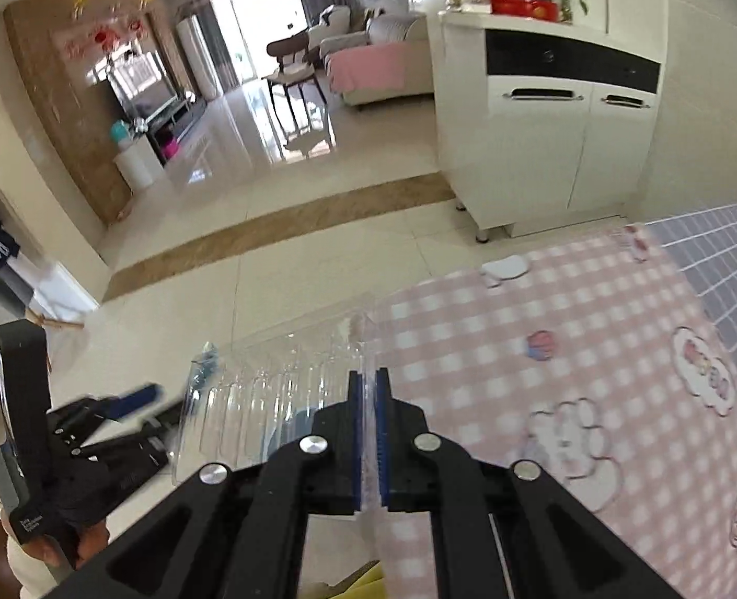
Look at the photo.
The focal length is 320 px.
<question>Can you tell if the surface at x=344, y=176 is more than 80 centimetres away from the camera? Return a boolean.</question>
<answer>True</answer>
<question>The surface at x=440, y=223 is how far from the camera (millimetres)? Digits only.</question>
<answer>1316</answer>
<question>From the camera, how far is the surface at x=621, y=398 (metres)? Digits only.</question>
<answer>0.163</answer>
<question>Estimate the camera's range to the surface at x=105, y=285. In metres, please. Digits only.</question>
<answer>1.511</answer>
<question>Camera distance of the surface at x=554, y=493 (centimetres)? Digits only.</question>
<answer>5.3</answer>
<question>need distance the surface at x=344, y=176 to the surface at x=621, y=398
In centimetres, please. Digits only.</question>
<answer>171.0</answer>
